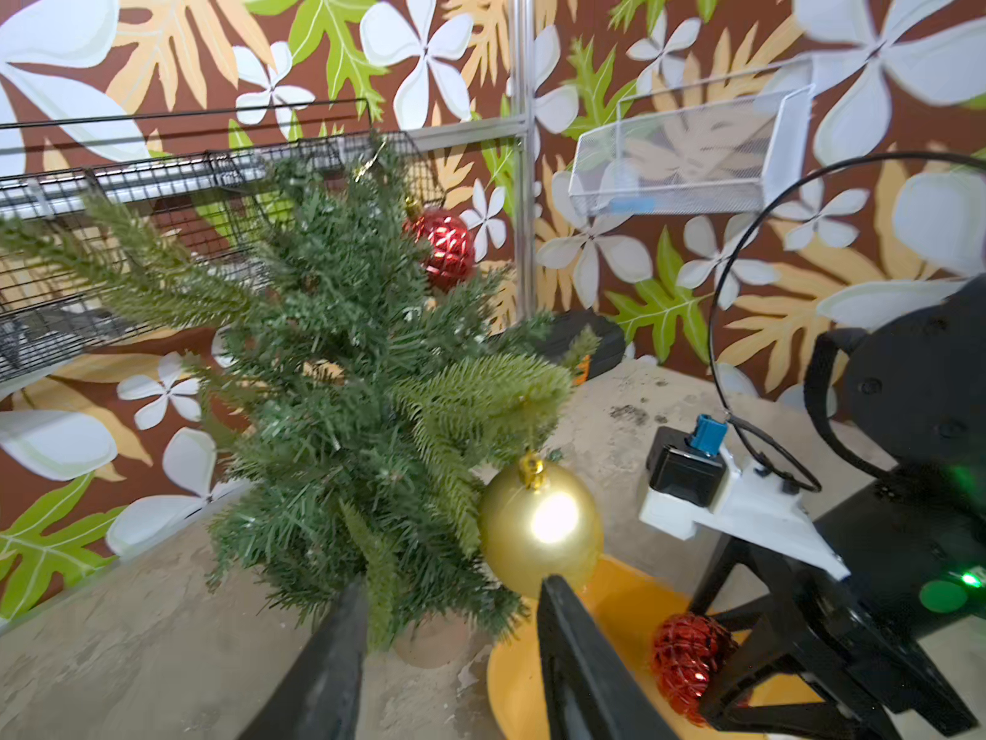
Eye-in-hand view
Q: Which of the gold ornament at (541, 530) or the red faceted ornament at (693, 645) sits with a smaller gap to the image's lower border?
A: The red faceted ornament
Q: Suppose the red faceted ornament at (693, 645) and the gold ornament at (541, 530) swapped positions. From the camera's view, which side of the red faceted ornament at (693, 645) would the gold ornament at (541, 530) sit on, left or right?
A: Right
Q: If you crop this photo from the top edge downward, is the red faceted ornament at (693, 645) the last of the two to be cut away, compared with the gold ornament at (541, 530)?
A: Yes
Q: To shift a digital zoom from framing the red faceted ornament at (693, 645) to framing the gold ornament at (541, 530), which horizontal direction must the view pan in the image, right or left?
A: Left
